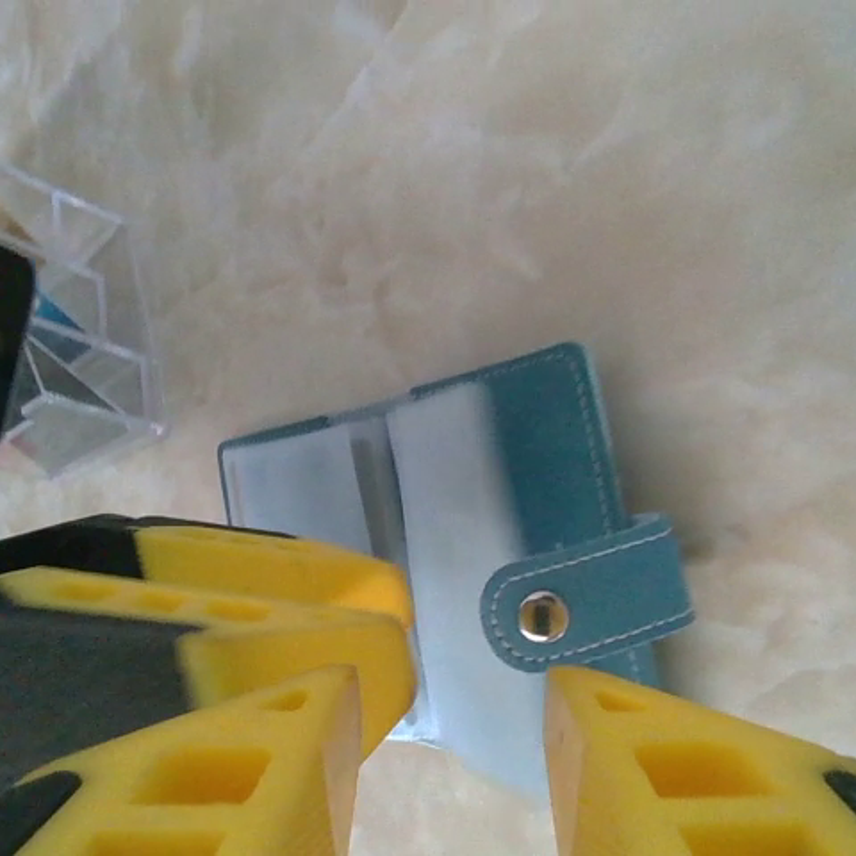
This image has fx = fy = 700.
end effector advance needed to reach the holder at (548, 437)	73 millimetres
the holder at (548, 437) horizontal side vs hand	right
